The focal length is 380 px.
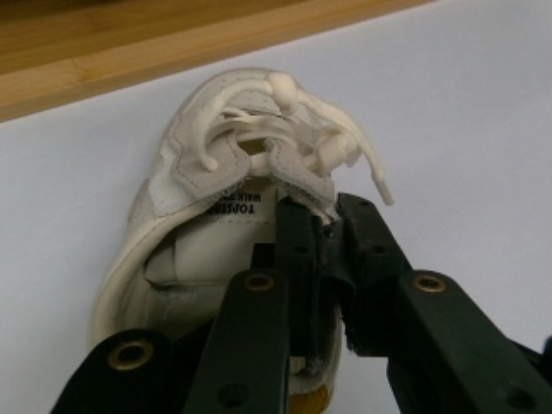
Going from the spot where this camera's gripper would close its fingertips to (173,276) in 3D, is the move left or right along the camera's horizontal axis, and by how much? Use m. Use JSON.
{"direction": "left", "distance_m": 0.042}

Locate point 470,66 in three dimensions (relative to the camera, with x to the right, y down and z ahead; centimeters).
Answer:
(12.6, -9.1, 23.7)

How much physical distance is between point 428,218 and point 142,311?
13.5 cm

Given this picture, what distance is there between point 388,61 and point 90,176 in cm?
18.2

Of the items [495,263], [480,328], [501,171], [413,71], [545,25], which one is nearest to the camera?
[480,328]

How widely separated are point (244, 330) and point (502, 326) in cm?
14.2

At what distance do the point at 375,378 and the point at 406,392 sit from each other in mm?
77

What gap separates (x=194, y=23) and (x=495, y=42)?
8.00 inches

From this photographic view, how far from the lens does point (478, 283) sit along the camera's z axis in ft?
0.536

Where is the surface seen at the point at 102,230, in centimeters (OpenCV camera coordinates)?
(-7.3, 1.0, 16.0)

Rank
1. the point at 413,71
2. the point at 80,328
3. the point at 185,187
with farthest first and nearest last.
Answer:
1. the point at 413,71
2. the point at 80,328
3. the point at 185,187

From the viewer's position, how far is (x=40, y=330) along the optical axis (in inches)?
5.48

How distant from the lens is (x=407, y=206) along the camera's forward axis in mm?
180

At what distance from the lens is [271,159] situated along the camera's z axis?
0.325 feet

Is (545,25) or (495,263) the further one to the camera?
(545,25)

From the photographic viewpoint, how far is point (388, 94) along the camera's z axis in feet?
0.711

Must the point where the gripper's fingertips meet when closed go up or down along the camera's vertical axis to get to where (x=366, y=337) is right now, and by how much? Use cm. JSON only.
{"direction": "down", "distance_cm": 2.0}

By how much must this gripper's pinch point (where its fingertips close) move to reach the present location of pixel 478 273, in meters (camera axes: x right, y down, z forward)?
(0.078, 0.023, 0.053)

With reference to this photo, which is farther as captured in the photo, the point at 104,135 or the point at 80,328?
the point at 104,135

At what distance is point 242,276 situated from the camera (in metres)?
0.074

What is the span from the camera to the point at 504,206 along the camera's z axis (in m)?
0.185

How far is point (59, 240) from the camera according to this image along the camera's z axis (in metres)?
0.156

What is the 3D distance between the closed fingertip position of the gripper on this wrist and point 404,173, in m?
0.095

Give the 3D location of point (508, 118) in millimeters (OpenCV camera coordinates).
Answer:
(139, -53, 217)

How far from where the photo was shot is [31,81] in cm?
18.4

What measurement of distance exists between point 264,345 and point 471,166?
0.180 metres
